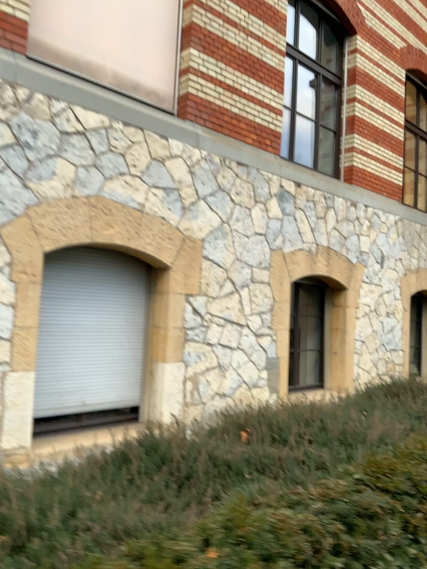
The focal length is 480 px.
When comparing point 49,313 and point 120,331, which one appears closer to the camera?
point 49,313

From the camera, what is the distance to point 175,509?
2.43 meters

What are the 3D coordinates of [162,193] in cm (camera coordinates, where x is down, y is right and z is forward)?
(-85, -50, 476)

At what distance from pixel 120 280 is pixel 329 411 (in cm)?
237

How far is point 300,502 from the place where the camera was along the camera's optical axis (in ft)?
4.69

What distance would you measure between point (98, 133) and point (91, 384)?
2.35 meters

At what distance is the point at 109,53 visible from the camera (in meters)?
4.63

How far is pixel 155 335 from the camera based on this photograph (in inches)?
192

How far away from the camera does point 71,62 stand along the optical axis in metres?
4.34

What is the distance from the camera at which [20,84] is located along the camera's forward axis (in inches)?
148

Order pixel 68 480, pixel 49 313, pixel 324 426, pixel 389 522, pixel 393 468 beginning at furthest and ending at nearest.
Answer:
pixel 49 313 > pixel 324 426 > pixel 68 480 > pixel 393 468 > pixel 389 522

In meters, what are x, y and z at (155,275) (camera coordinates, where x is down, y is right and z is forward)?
(-0.03, -0.59, 4.94)

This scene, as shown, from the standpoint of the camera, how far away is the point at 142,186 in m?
4.59

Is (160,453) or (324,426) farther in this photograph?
(324,426)

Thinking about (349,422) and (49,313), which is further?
(49,313)

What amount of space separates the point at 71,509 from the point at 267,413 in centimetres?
211

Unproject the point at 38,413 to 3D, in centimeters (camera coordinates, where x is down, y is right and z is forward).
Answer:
(119, -154, 420)

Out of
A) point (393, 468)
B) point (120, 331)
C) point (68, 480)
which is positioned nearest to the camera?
point (393, 468)

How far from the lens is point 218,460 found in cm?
299

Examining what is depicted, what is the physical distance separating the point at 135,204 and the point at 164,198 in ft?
1.21

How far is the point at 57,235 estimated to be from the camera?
3.99 meters

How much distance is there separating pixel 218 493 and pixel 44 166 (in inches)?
112

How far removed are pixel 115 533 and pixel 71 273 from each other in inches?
107
